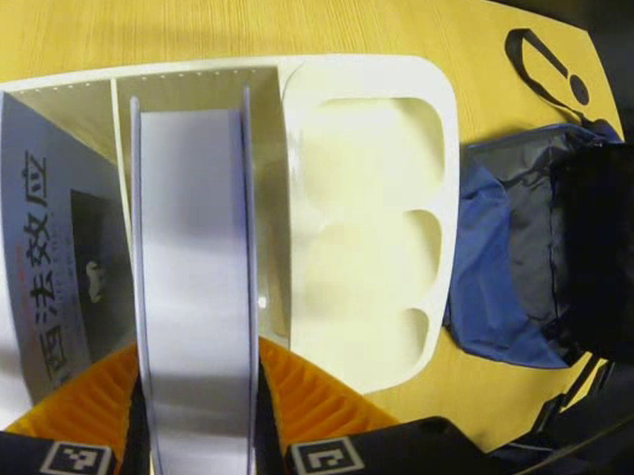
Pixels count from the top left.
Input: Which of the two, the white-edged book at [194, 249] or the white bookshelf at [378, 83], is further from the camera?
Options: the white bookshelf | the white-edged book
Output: the white bookshelf
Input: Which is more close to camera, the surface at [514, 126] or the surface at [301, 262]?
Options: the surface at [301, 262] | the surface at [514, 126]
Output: the surface at [301, 262]
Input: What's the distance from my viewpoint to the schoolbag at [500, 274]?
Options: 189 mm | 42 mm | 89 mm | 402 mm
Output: 402 mm
